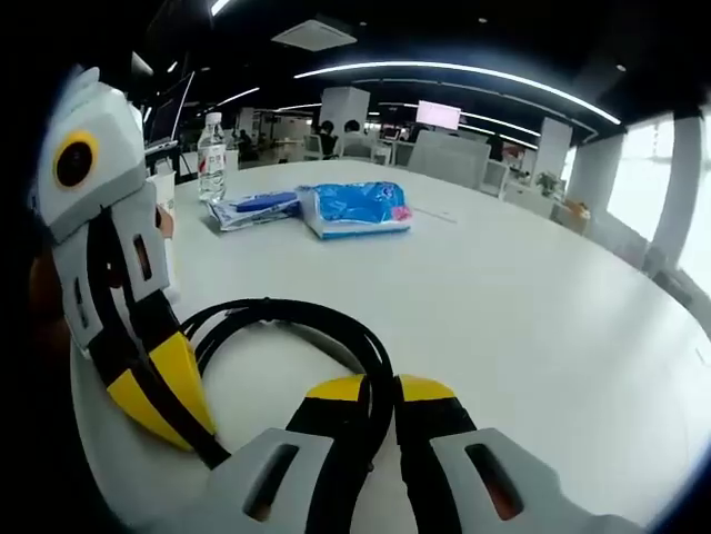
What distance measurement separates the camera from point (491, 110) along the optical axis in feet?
12.423

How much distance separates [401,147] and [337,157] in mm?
1038

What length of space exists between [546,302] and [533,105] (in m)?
5.453

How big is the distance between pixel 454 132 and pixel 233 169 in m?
2.908

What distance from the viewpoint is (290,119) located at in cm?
443.4

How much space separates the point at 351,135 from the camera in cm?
278.4

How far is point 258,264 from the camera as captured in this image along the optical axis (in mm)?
221

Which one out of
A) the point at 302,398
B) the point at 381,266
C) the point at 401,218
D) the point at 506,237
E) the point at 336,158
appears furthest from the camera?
the point at 336,158

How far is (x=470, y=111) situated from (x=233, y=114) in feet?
17.462

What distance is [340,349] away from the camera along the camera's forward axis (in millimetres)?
153

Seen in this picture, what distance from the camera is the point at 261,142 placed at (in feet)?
14.565

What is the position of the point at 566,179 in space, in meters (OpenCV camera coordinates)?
(4.203, -2.068, 3.722)

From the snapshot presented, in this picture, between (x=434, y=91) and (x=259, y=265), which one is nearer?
(x=259, y=265)

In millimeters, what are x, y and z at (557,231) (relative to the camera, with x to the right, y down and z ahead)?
(602, -136, 618)

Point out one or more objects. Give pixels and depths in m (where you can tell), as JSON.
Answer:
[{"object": "white table", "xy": [533, 322], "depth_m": 0.204}, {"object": "blue tissue pack", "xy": [356, 208], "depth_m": 0.296}, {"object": "black cable", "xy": [314, 317]}]

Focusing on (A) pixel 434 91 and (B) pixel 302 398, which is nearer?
(B) pixel 302 398

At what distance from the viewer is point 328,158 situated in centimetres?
316.1

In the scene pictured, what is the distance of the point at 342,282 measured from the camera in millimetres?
219
